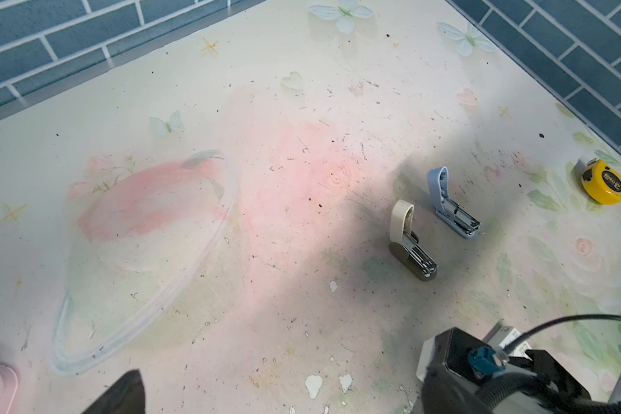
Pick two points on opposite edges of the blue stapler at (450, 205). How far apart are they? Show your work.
Real size: about 10.8 cm
Opposite edges: (429, 170), (470, 238)
Apparent size = sqrt((470 - 429)^2 + (238 - 170)^2) = 79 px
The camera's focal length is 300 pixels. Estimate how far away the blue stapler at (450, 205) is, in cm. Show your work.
Distance = focal length * real size / apparent size = 300 * 10.8 / 79 = 41.0 cm
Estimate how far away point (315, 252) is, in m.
0.373
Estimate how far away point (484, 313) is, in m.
0.378
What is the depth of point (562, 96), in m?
0.592
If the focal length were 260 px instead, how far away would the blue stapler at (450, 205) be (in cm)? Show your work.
Distance = focal length * real size / apparent size = 260 * 10.8 / 79 = 35.5 cm
